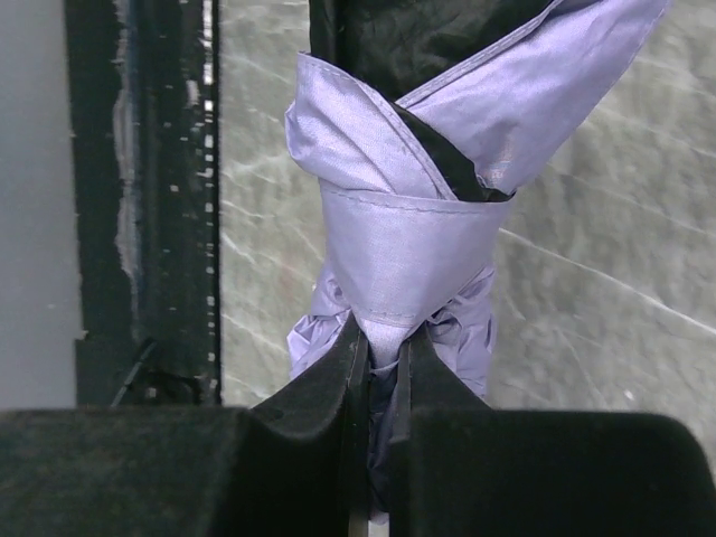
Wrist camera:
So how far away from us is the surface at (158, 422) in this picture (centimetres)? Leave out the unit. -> 3.5
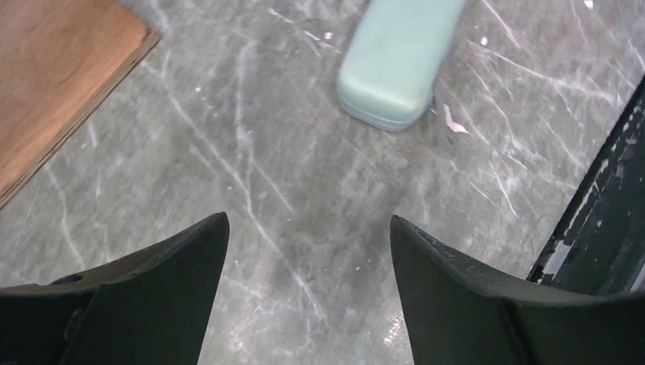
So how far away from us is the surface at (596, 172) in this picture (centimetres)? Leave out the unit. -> 27.7
